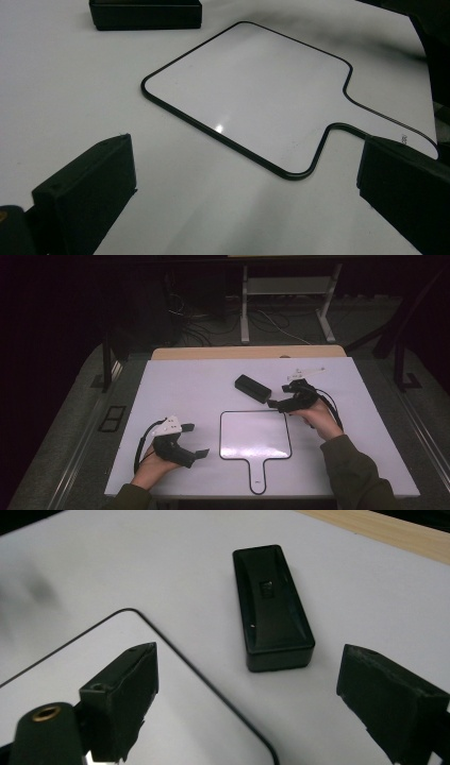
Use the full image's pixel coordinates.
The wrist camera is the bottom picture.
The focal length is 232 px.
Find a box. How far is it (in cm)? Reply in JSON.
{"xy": [271, 606], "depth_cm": 18.2}
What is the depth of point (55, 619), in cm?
24.0
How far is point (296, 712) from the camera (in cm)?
15.8
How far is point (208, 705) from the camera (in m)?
0.165
